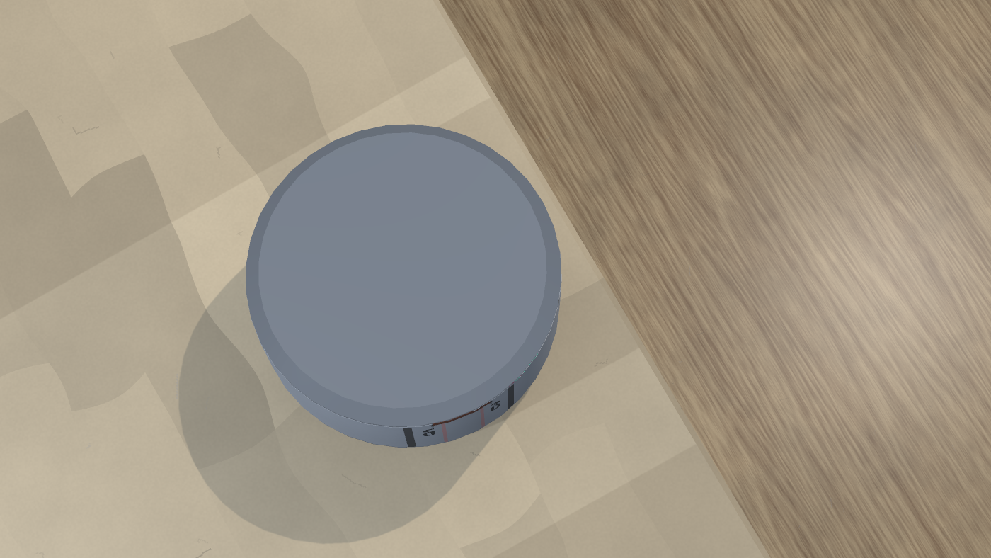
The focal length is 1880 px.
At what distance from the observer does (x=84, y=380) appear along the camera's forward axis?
528 millimetres

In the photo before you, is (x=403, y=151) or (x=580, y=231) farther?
(x=580, y=231)

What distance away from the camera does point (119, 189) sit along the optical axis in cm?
54.5

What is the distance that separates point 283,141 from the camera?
0.55 m

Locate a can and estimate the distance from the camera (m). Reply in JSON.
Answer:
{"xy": [405, 285], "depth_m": 0.499}

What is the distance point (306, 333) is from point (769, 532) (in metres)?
0.91

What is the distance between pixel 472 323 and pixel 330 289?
0.04 m

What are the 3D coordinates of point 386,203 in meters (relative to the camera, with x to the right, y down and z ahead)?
(-0.029, -0.020, 0.505)

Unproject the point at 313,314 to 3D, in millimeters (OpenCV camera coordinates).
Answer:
(-48, 9, 497)

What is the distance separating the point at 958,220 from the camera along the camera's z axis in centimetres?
141.8

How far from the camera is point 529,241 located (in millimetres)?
502

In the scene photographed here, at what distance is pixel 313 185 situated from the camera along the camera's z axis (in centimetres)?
50.7

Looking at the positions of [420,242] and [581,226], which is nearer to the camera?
[420,242]

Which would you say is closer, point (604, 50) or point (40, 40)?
point (40, 40)

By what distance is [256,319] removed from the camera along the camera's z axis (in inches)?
19.66

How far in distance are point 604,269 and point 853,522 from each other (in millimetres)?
260

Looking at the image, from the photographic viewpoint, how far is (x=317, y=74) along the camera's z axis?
555mm

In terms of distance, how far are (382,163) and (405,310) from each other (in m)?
0.04
